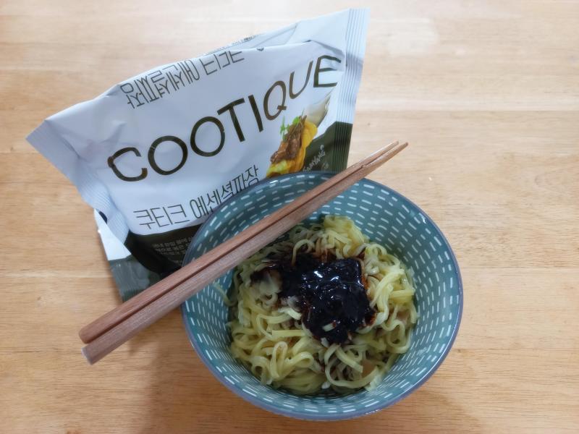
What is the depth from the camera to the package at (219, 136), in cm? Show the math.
Opposite edges: (73, 184), (367, 11)
Real size across the view ≈ 22.9 cm
Apparent size = sqrt((367 - 73)^2 + (184 - 11)^2) = 341 px
Focal length ≈ 420 px
Distance from the camera = focal length * real size / apparent size = 420 * 22.9 / 341 = 28.2 cm
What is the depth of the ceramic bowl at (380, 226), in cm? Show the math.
Opposite edges: (183, 303), (463, 303)
Real size across the view ≈ 17.5 cm
Apparent size = 463 - 183 = 280 px
Distance from the camera = focal length * real size / apparent size = 420 * 17.5 / 280 = 26.2 cm
